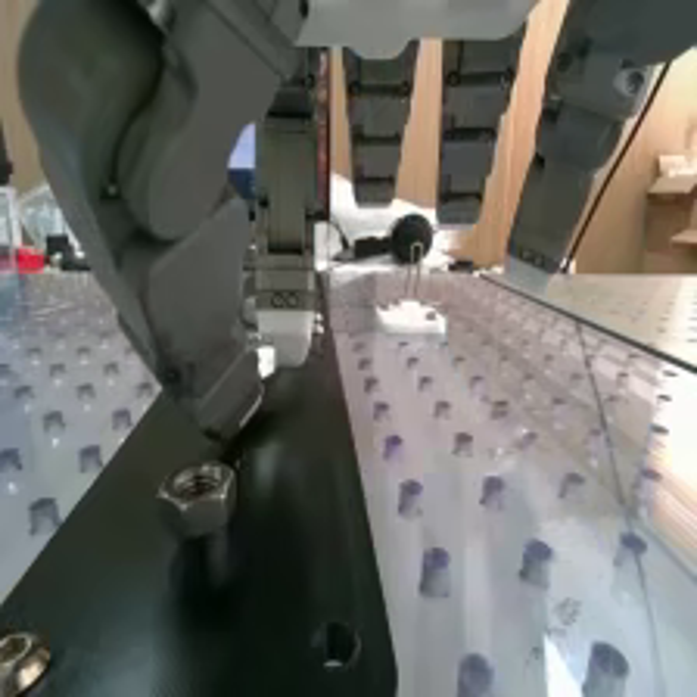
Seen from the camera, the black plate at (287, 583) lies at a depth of 3.2 in.
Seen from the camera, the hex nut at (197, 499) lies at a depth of 3.0 in.
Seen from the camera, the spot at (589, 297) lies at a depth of 15.4 in.
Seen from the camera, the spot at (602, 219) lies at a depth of 114.1 in.
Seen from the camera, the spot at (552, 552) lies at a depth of 4.0 in.
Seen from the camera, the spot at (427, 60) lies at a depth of 99.5 in.
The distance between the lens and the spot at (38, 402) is 6.6 in.
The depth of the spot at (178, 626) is 2.9 in.
